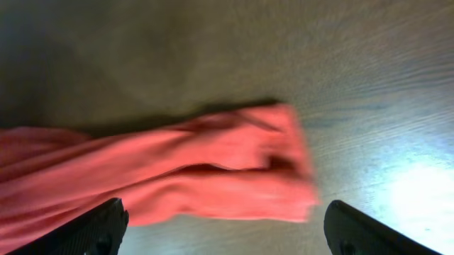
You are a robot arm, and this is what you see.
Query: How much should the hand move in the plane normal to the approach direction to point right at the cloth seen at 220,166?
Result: left 0.6 cm, down 7.4 cm
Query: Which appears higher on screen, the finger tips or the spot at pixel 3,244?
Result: the finger tips
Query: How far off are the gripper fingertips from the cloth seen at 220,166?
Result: around 15.9 cm
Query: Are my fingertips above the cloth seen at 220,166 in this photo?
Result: no
